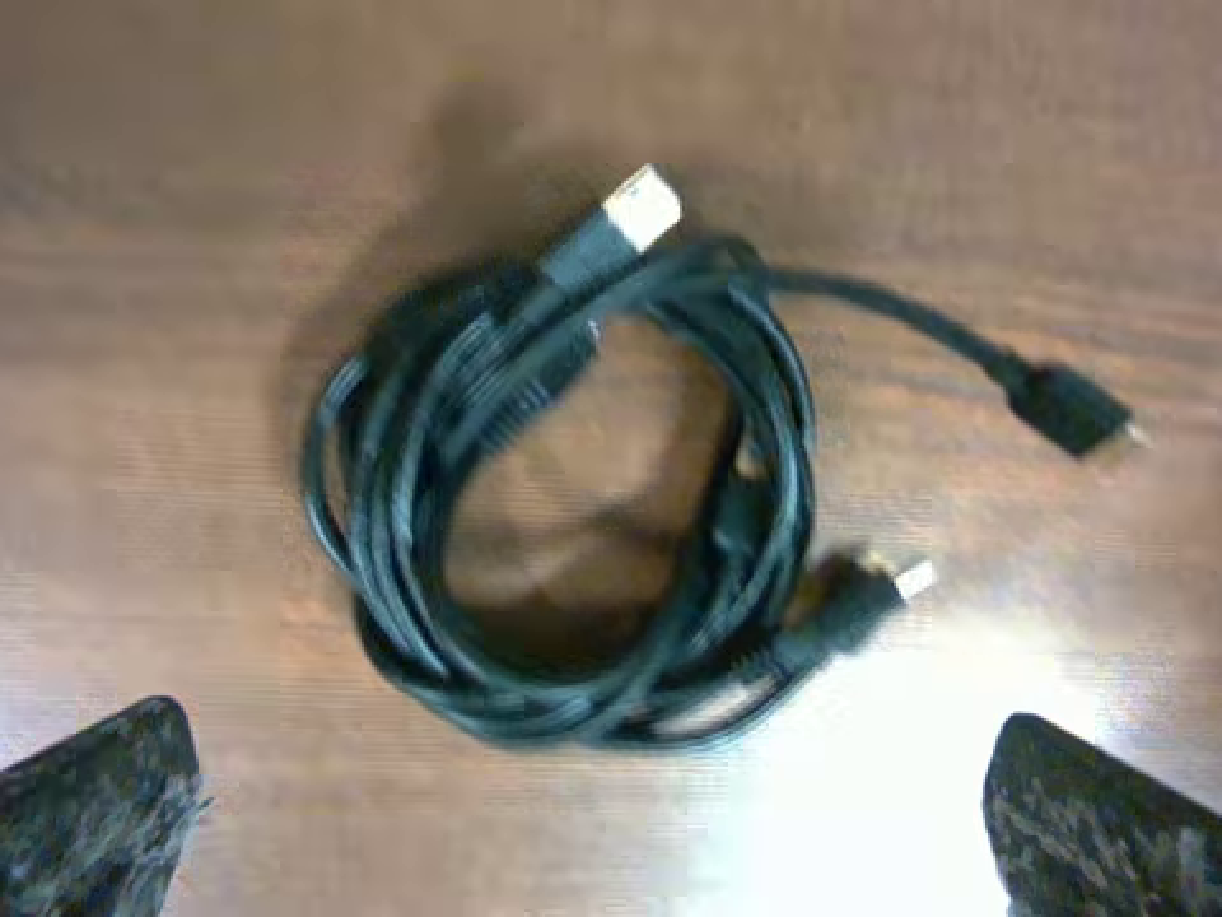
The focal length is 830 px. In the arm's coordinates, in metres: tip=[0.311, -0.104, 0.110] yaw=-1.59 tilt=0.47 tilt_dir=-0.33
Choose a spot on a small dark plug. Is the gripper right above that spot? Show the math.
Small dark plug: pixel (1083, 413)
Where the gripper would land: (533, 583)
Offset right in the picture ≈ 0.143 m
Offset up in the picture ≈ 0.047 m
Picture right, in the arm's axes = (cos(yaw), sin(yaw)) = (cos(-1.59), sin(-1.59)) = (-0.019, -1.000)
Picture up, in the arm's axes = (-sin(yaw), cos(yaw)) = (1.000, -0.019)
Move = offset right × picture right + offset up × picture up = 0.143 × (-0.019, -1.000) + 0.047 × (1.000, -0.019) = (0.044, -0.144) m
Goal = tip + move = (0.311, -0.104) + (0.044, -0.144) = (0.355, -0.248) m
Length of the move = √(0.044² + (-0.144)²) = 0.151 m
Lined up (within 0.02 m)? 0.151 ≥ 0.02, so no
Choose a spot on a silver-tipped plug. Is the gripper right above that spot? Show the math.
Silver-tipped plug: pixel (637, 205)
Where the gripper would land: (533, 583)
Offset right in the picture ≈ 0.022 m
Offset up in the picture ≈ 0.093 m
Picture right, in the arm's axes = (cos(yaw), sin(yaw)) = (cos(-1.59), sin(-1.59)) = (-0.019, -1.000)
Picture up, in the arm's axes = (-sin(yaw), cos(yaw)) = (1.000, -0.019)
Move = offset right × picture right + offset up × picture up = 0.022 × (-0.019, -1.000) + 0.093 × (1.000, -0.019) = (0.093, -0.024) m
Goal = tip + move = (0.311, -0.104) + (0.093, -0.024) = (0.404, -0.128) m
Length of the move = √(0.093² + (-0.024)²) = 0.096 m
Lined up (within 0.02 m)? 0.096 ≥ 0.02, so no
